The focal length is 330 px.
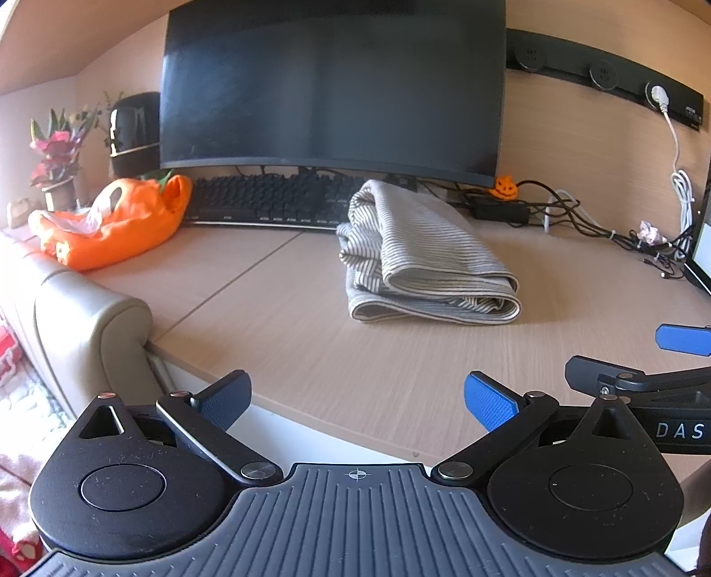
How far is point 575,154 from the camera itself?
51.0 centimetres

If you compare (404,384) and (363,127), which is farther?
(363,127)

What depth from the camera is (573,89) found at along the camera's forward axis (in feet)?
1.47

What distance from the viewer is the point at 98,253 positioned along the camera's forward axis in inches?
16.04

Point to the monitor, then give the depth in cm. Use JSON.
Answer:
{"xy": [333, 87], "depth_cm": 47.5}

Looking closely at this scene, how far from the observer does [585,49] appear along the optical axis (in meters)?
0.38

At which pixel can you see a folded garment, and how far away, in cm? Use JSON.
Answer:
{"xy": [422, 257], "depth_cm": 30.1}

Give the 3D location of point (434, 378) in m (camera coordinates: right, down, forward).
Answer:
(0.063, 0.072, 0.257)

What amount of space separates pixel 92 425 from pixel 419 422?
0.665 ft

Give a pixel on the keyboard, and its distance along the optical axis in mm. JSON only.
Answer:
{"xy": [271, 201], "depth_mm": 537}

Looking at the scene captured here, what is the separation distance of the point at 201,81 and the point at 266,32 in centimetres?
18.8

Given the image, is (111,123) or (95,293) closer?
(95,293)

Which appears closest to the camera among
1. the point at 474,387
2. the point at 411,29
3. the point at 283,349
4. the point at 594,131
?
the point at 474,387

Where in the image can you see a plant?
[56, 154]

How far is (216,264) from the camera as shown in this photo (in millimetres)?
425

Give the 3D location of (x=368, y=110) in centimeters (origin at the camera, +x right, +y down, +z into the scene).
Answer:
(1.9, -28.0, 47.2)

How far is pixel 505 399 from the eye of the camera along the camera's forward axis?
99mm

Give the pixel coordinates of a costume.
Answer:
(114, 221)

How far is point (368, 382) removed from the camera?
254 millimetres

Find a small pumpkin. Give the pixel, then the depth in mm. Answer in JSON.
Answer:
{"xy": [505, 188], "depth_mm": 568}

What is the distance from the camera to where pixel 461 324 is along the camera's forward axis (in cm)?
31.6

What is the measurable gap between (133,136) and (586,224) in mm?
1157

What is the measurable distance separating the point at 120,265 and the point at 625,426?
580 millimetres
